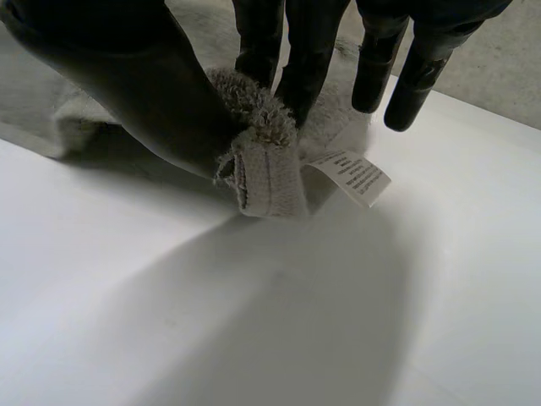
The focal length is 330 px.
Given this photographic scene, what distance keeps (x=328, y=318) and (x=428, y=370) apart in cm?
6.3

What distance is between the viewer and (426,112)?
44.2 centimetres

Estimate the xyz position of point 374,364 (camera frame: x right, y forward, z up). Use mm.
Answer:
(58, 180, -89)

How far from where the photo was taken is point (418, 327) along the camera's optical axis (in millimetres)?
202

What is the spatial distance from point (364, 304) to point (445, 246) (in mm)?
95

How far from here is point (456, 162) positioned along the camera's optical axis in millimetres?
343

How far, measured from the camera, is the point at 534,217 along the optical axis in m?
0.30

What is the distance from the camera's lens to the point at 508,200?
1.032 feet

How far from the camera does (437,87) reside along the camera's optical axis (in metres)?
0.56

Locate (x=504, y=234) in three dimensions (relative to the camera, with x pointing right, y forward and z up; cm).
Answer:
(19.9, 27.7, -2.9)

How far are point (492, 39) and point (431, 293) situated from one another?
46.8cm

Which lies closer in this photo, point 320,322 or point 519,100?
point 320,322

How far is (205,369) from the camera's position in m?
0.16

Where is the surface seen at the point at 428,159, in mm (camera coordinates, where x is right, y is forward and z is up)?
(161, 333, 41)

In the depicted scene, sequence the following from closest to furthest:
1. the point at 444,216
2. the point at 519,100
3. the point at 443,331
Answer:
1. the point at 443,331
2. the point at 444,216
3. the point at 519,100

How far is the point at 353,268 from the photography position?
21.8 centimetres

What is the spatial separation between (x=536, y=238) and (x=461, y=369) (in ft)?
0.53

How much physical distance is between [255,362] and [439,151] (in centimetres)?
29.7

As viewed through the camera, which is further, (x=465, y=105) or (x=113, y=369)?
(x=465, y=105)

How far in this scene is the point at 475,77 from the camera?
523 millimetres

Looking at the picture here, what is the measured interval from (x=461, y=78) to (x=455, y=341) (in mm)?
481

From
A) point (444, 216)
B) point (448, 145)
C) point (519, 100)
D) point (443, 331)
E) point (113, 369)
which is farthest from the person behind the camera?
point (519, 100)

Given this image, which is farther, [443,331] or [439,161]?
[439,161]
